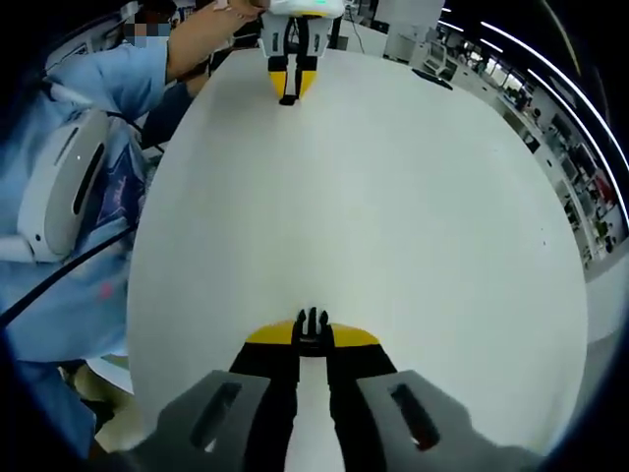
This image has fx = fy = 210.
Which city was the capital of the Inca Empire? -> The capital of the Inca Empire was Cusco.
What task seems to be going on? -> Someone seems to be operating or testing a pair of grippers over an empty table.
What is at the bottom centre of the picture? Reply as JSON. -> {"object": "gripper with yellow and black fingers"}
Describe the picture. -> A fisheye view shows a bare white tabletop with one gripper in front and another at the far end, a person in light blue on the left, and an office-like room behind.
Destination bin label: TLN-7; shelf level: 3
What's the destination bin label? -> The destination bin label is TLN-7.
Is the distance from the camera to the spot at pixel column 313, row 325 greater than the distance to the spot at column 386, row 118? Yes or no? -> No.
